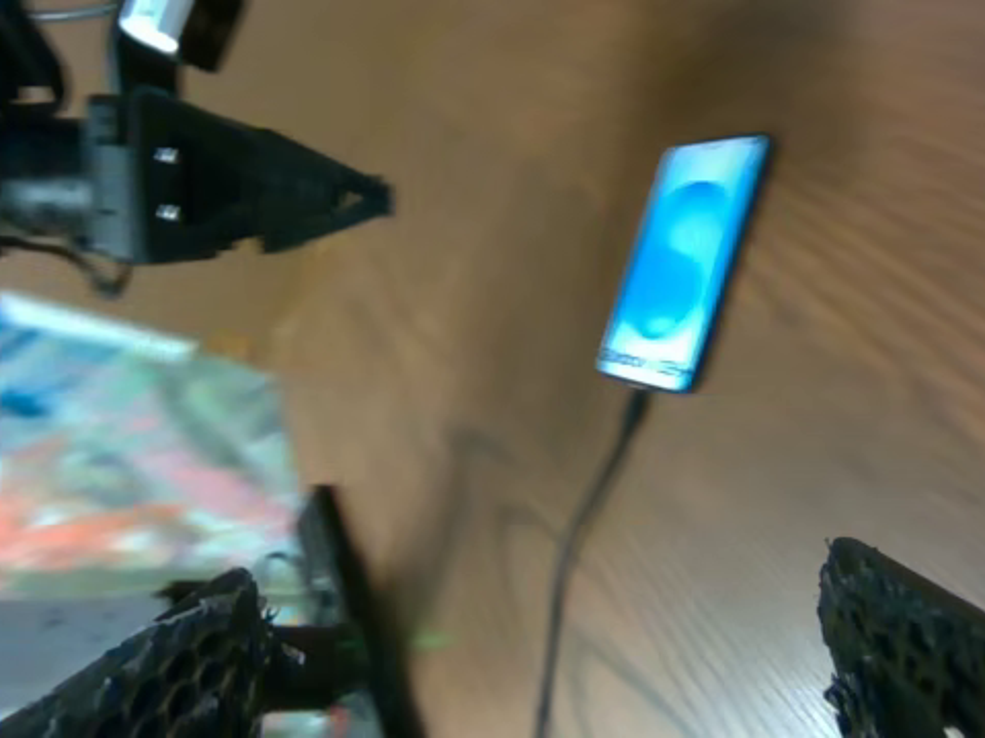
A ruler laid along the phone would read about 6.0 inches.
